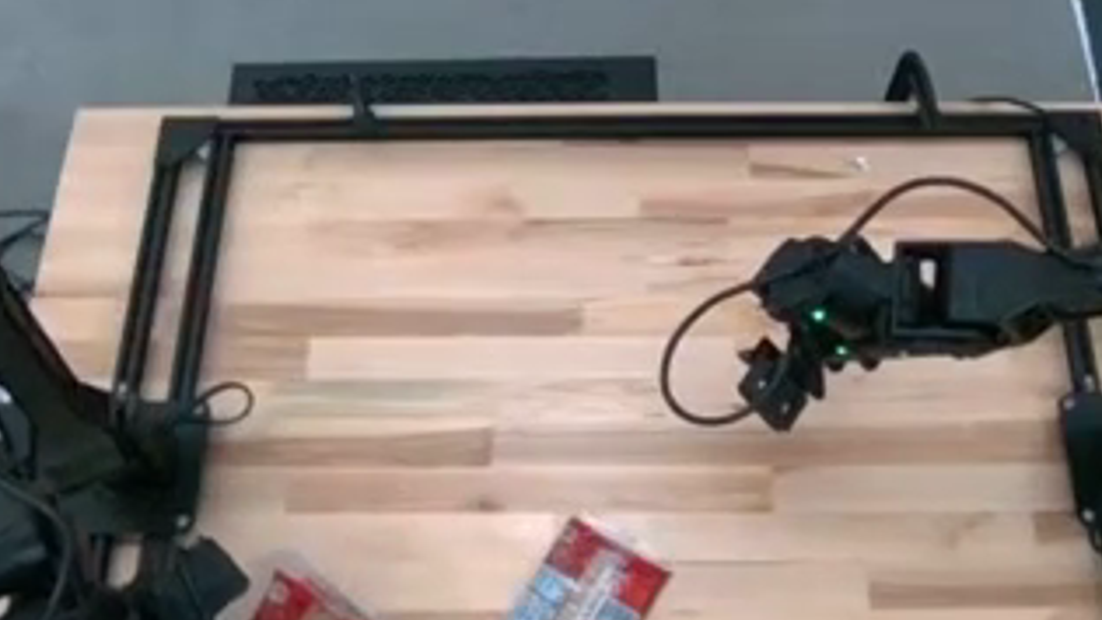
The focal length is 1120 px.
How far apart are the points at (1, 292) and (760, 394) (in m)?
0.569
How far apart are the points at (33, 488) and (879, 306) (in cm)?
57.8
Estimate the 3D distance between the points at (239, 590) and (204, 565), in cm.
3.1
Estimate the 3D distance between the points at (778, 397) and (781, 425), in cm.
2.4
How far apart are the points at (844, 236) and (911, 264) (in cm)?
16.0
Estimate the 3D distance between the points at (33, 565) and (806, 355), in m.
0.575
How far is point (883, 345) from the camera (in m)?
0.841
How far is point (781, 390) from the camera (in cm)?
89.1
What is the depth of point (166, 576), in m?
0.811
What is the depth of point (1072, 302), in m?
0.741
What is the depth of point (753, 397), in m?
0.888
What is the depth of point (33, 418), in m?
0.866
